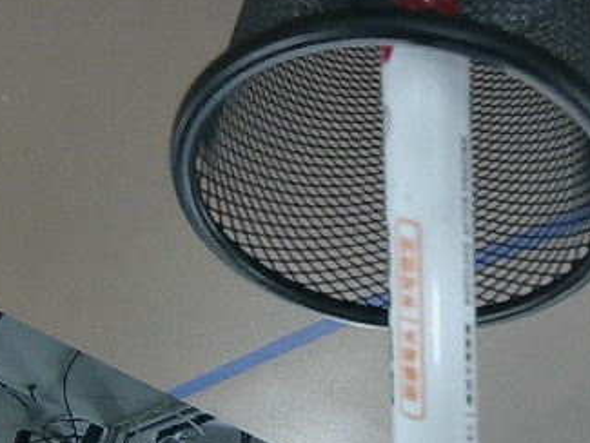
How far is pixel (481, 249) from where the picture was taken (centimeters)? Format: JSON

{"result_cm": 21.3}

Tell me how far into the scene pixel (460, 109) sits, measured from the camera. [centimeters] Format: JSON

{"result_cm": 13.3}

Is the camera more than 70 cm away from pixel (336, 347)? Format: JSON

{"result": false}

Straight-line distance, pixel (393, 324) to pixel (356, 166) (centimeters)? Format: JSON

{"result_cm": 10.1}

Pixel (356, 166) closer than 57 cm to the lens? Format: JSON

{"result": true}

